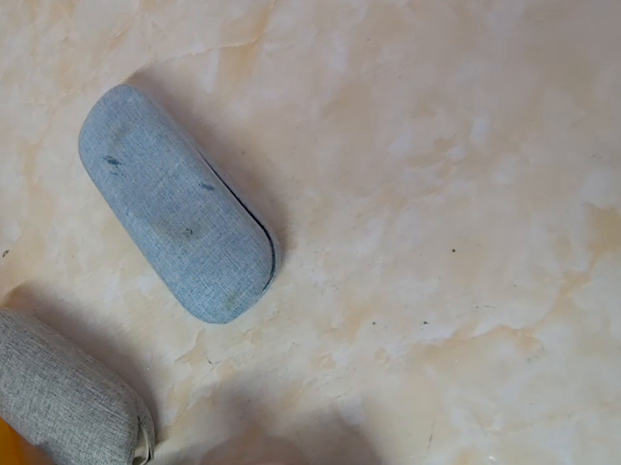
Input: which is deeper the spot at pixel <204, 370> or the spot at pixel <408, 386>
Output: the spot at pixel <204, 370>
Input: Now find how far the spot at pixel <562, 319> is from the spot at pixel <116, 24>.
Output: around 33.8 cm
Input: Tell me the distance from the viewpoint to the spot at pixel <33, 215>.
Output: around 34.6 cm
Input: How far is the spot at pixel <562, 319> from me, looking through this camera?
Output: around 21.2 cm
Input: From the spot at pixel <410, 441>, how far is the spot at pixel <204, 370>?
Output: around 12.5 cm
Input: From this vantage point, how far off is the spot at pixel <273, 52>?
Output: around 28.6 cm
